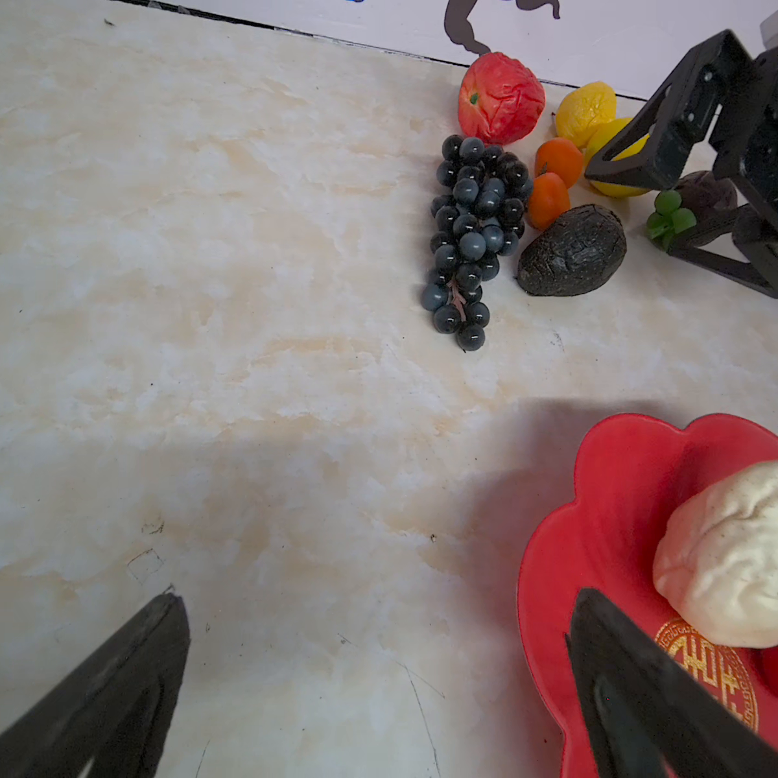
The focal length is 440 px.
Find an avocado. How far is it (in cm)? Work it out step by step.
Pixel: (572, 251)
Opposite edges: (547, 228), (600, 286)
Apparent size = sqrt((600 - 547)^2 + (286 - 228)^2) = 79 px
True size ≈ 5.6 cm
Depth = focal length * true size / apparent size = 440 * 5.6 / 79 = 31.2 cm
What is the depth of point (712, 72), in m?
0.213
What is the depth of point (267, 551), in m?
0.217
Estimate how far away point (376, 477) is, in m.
0.246
